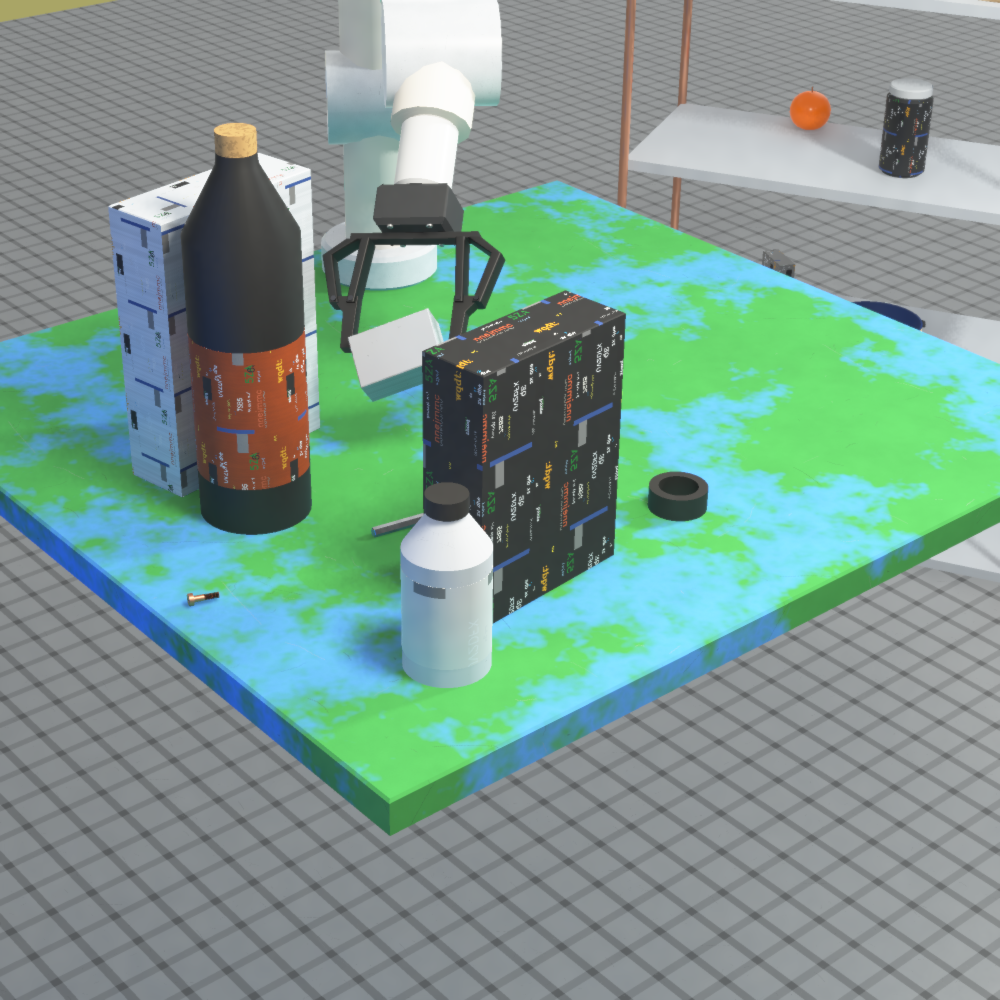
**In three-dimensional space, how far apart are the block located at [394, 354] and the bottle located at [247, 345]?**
~0.16 meters

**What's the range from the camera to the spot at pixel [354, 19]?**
~1.81 meters

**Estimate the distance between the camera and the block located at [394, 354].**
~1.54 meters

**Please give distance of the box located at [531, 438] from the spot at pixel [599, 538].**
~0.14 meters

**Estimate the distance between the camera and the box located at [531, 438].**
~1.34 meters

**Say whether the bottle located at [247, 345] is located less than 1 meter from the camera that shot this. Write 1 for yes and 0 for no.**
0

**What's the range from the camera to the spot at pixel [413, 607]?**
~1.30 meters

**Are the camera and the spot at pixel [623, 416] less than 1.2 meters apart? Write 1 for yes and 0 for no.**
0

